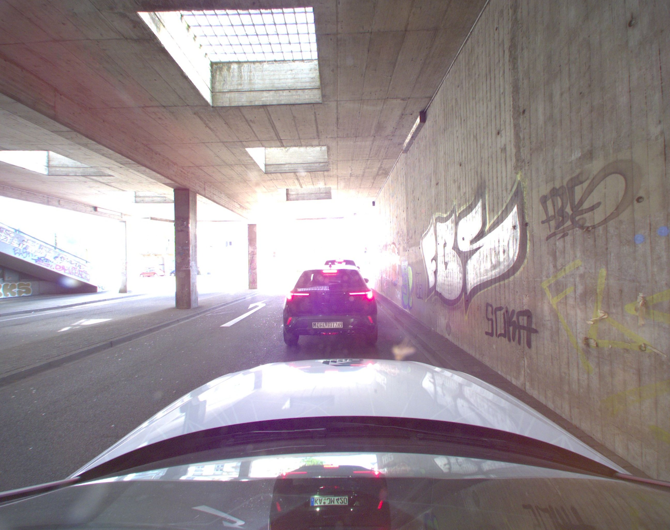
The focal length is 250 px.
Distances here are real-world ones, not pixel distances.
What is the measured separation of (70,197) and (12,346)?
34.4 ft

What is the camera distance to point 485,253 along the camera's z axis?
3.49m

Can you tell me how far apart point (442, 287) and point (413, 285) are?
1957 millimetres

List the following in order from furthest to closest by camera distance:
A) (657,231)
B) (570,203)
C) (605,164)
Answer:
(570,203)
(605,164)
(657,231)

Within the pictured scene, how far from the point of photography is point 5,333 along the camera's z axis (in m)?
6.18

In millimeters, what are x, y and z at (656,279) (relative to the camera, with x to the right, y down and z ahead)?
(2060, 101, 1627)

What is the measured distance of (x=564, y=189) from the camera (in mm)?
2269

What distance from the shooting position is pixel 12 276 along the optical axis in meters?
12.9

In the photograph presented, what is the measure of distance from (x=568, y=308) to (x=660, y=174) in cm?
115

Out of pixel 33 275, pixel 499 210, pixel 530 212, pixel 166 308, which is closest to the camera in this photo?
pixel 530 212

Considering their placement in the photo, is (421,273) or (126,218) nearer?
(421,273)

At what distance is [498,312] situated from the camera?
3.21 m

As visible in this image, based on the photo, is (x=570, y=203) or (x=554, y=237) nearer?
(x=570, y=203)

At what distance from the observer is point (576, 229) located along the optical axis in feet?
7.11

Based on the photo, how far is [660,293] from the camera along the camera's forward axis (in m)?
1.60

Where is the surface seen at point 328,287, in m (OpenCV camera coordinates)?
(-0.19, 0.43, 4.55)

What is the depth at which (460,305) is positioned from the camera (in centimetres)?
424

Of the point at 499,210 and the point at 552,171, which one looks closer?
the point at 552,171

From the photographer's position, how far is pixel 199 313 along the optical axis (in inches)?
312

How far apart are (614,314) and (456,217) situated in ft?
8.76

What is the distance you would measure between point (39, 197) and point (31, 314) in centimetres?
544

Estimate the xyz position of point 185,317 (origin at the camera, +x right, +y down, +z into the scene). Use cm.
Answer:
(-444, 154, 725)

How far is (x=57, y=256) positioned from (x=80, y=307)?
5017mm
